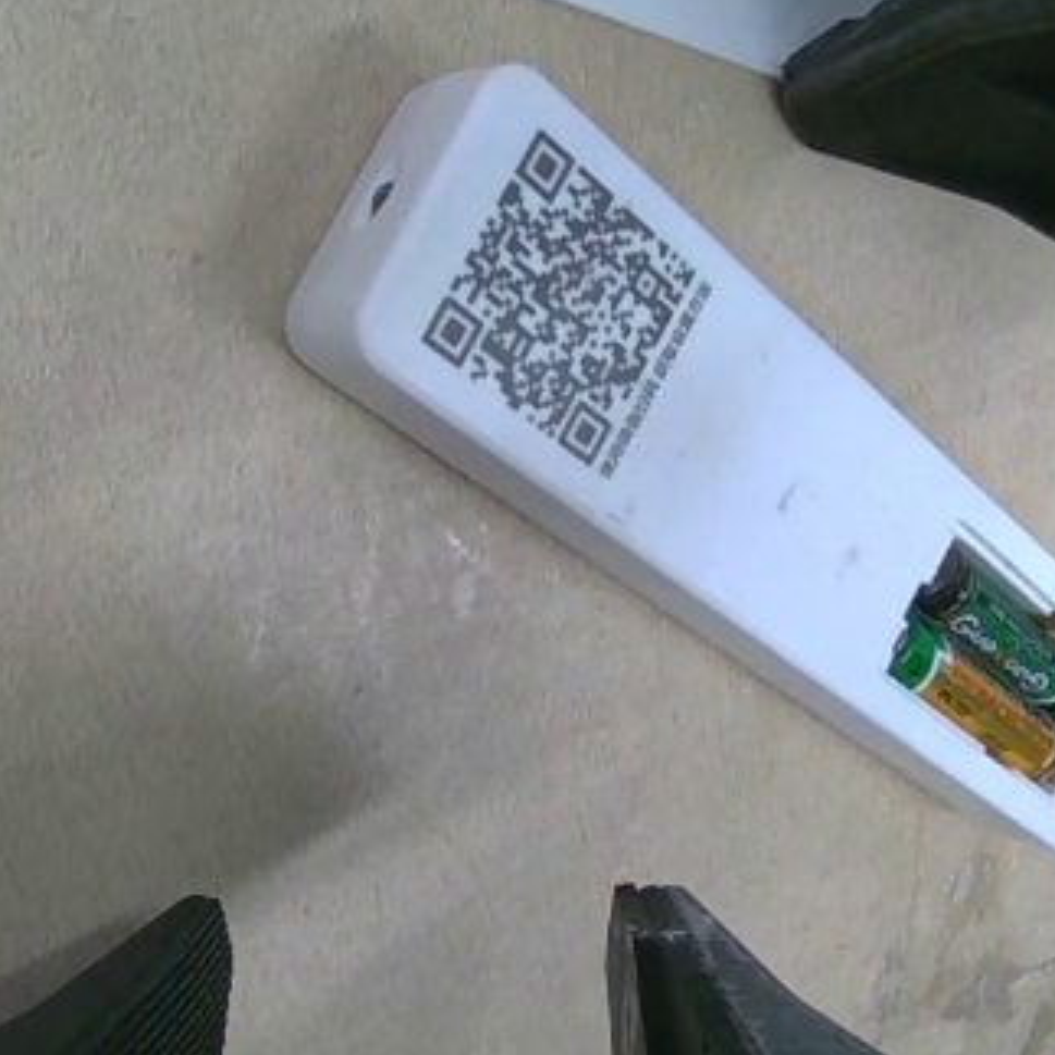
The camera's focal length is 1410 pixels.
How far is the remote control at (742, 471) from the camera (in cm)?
17.0
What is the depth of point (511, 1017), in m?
0.194
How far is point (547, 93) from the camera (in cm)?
14.2
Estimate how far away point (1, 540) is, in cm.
14.3
